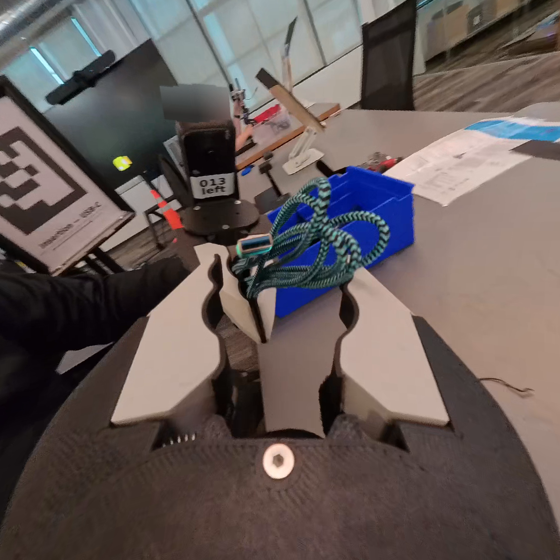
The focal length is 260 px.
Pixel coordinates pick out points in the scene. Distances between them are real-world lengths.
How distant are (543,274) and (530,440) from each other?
0.631ft

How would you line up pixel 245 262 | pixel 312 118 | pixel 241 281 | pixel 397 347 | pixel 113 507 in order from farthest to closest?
1. pixel 312 118
2. pixel 241 281
3. pixel 245 262
4. pixel 397 347
5. pixel 113 507

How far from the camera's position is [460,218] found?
42.8cm

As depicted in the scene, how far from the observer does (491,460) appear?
0.174 ft

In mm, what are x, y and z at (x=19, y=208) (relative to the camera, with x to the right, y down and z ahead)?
(-529, -146, 532)

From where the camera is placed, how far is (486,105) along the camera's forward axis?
228.8 centimetres

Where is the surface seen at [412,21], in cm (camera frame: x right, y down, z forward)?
(57.0, -111.5, 112.5)

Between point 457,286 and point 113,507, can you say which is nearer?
point 113,507

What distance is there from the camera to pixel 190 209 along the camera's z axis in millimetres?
254

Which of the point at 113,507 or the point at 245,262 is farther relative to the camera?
the point at 245,262

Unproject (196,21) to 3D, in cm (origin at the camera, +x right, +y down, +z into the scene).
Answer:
(-122.1, -375.5, 380.3)

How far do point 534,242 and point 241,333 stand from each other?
4.655ft

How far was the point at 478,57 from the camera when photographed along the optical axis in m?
3.399

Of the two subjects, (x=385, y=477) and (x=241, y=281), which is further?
(x=241, y=281)

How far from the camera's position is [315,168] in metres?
1.026

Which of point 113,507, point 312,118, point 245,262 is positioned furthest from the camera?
point 312,118

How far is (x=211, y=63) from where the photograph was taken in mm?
4077

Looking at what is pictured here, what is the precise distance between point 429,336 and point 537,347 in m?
0.268

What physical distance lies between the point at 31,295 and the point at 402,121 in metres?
1.135

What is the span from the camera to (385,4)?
3748 mm

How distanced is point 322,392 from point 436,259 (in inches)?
10.17

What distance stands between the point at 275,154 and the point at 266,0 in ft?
13.063

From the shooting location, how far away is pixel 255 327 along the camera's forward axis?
0.581 feet
